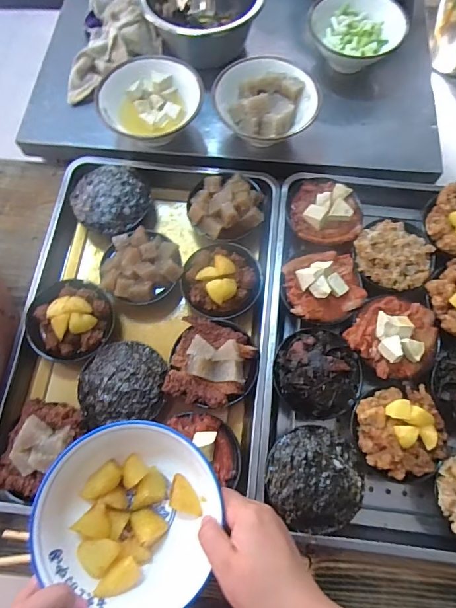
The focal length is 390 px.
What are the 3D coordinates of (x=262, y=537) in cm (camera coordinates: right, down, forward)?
(2.7, 18.4, 30.9)

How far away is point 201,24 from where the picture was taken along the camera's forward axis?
0.855m

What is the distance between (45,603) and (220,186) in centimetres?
61.3

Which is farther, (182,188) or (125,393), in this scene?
(182,188)

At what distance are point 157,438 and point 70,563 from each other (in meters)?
0.123

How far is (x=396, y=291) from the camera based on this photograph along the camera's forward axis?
0.644 m

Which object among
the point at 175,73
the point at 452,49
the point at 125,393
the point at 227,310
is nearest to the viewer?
the point at 125,393

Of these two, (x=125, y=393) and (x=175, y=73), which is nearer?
(x=125, y=393)

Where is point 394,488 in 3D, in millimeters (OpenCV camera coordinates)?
(251, 278, 591)

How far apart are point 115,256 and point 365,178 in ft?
1.568

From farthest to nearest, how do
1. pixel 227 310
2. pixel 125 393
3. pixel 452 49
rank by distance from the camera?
pixel 452 49, pixel 227 310, pixel 125 393

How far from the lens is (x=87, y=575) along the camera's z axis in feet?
1.120

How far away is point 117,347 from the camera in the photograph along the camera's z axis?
1.993 ft

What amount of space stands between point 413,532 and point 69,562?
0.483 m

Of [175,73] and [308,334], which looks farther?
[175,73]

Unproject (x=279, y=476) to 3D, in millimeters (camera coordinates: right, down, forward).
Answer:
(72, 239, 542)

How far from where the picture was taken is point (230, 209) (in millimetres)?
668

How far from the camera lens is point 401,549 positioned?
56.5 centimetres

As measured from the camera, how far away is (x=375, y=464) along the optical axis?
0.550 meters

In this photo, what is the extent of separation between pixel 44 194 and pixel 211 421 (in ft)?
1.837

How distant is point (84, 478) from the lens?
0.365 meters

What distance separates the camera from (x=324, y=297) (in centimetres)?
61.2

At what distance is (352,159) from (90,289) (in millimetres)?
523
